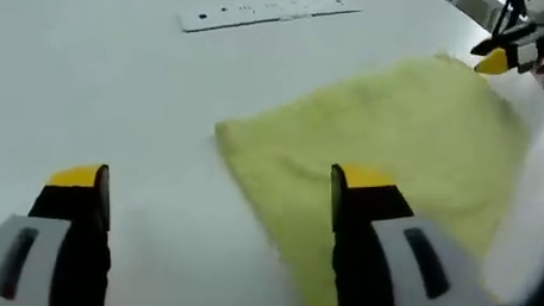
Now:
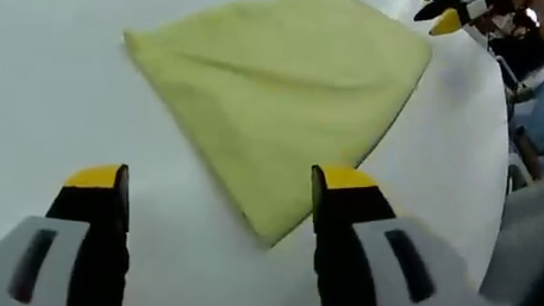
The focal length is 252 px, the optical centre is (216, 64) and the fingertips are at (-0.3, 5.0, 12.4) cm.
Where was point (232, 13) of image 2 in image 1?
[343, 97]
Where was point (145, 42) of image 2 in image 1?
[242, 140]
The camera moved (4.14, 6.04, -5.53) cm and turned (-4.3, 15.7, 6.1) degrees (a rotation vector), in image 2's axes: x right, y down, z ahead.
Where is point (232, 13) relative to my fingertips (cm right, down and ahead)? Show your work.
Same point in image 1: (343, 97)
Lens distortion: large, but it mostly cancels out here
Corrected for the turn = (343, 97) rotated by (4.3, -15.7, -6.1) degrees = (266, 67)
Shift in y = 67 - 13 = 54 px
Pixels from centre = 67 - 64 = 3 px
Depth = (focal length * move down - pixels from centre * move ahead) / shift = (252 * 6.04 - 3 * (-5.53)) / 54 = (1522.08 - (-16.59)) / 54 = 1538.67 / 54 = 28.5 cm
Right of the camera = (x - centre x) * depth / focal length = (232 - 216) * 28.5 / 252 = 1.8 cm
Down from the camera = (y - centre y) * depth / focal length = (13 - 64) * 28.5 / 252 = -5.8 cm
From the fingertips = (right, down, depth) - fingertips = (1.8, -5.8, 28.5) - (-0.3, 5.0, 12.4) = (2.1, -10.8, 16.1) cm
Between the fingers? no
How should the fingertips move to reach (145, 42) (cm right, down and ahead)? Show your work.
Same point in image 1: (242, 140)
Lens distortion: small
Corrected for the turn = (242, 140) rotated by (4.3, -15.7, -6.1) degrees = (180, 121)
Shift in y = 121 - 42 = 79 px
Pixels from centre = 121 - 64 = 57 px
Depth = (focal length * move down - pixels from centre * move ahead) / shift = (252 * 6.04 - 57 * (-5.53)) / 79 = (1522.08 - (-315.21)) / 79 = 1837.29 / 79 = 23.3 cm
Right of the camera ~ -6.8 cm
Down from the camera ~ -2.1 cm
From the fingertips = (right, down, depth) - fingertips = (-6.8, -2.1, 23.3) - (-0.3, 5.0, 12.4) = (-6.5, -7.1, 10.9) cm
Between the fingers? no
